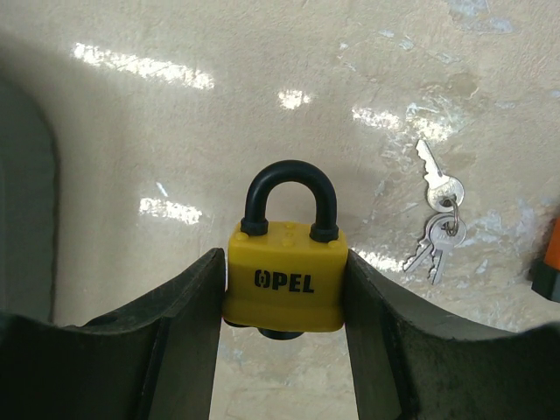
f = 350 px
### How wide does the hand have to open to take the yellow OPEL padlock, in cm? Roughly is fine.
around 4 centimetres

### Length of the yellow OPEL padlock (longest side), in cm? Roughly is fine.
around 7 centimetres

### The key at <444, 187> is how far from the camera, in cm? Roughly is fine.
around 18 centimetres

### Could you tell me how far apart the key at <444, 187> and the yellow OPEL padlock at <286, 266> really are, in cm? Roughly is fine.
around 10 centimetres

